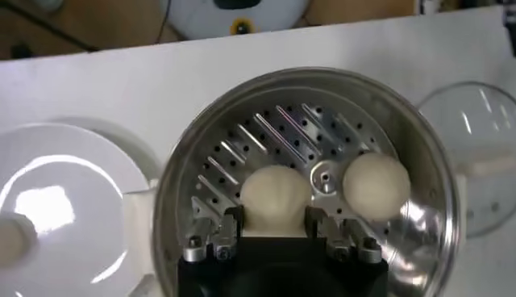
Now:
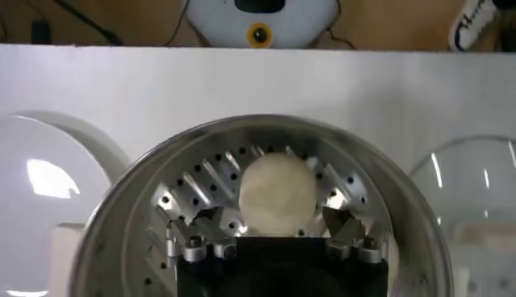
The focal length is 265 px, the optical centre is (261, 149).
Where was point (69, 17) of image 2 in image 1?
[49, 38]
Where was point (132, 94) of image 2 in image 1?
[147, 89]
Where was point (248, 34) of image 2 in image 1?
[231, 29]
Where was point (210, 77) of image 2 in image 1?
[215, 64]
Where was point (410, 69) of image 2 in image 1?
[390, 33]
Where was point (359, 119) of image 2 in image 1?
hidden
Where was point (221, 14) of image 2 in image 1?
[202, 14]
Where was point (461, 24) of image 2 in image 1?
out of view
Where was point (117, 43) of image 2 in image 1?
hidden
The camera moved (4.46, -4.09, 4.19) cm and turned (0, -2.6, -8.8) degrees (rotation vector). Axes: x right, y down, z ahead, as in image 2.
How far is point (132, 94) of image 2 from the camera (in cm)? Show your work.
Match in image 1: (147, 89)
Lens distortion: small
Without the rotation = (147, 89) rotated by (0, 2.6, 8.8) degrees = (171, 75)
Shift in x = 171 - 132 = 39 px
Pixels from centre = 171 - 261 = -90 px
Depth = (focal length * move right - pixels from centre * move ahead) / shift = (265 * 4.46 - (-90) * 4.19) / 39 = (1181.9 - (-377.1)) / 39 = 1559 / 39 = 40.0 cm
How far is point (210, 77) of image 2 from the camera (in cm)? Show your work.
Match in image 1: (215, 64)
Lens distortion: small
Without the rotation = (215, 64) rotated by (0, 2.6, 8.8) degrees = (241, 59)
Shift in x = 241 - 210 = 31 px
Pixels from centre = 241 - 261 = -20 px
Depth = (focal length * move right - pixels from centre * move ahead) / shift = (265 * 4.46 - (-20) * 4.19) / 31 = (1181.9 - (-83.8)) / 31 = 1265.7 / 31 = 40.8 cm
